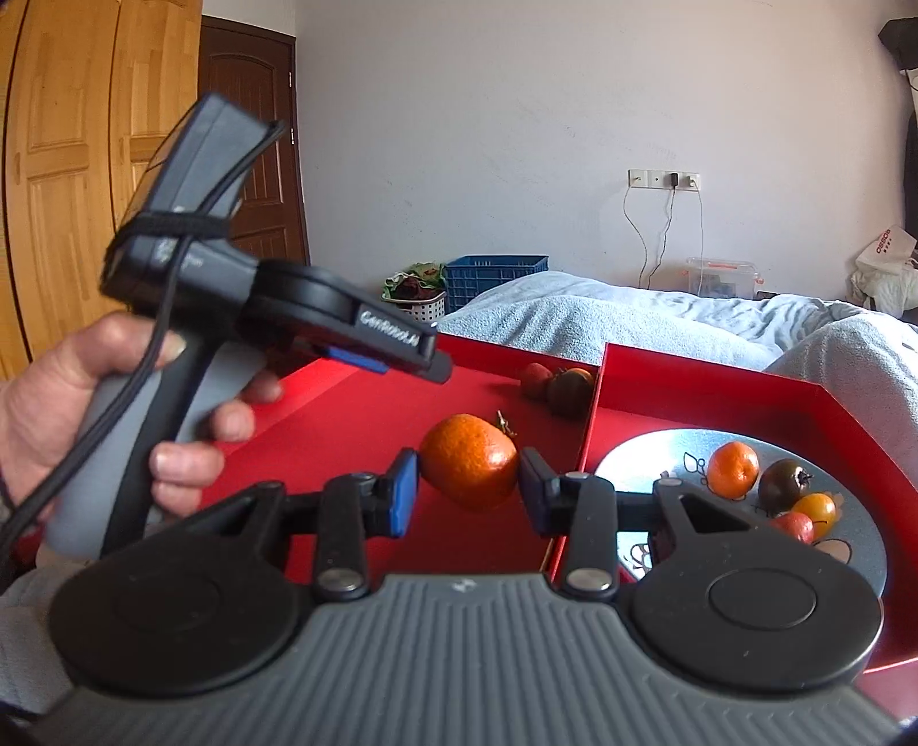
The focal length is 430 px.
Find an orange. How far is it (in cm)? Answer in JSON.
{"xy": [469, 462], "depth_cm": 12.8}
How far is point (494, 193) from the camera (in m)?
2.04
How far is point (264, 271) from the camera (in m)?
0.14
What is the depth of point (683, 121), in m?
1.59
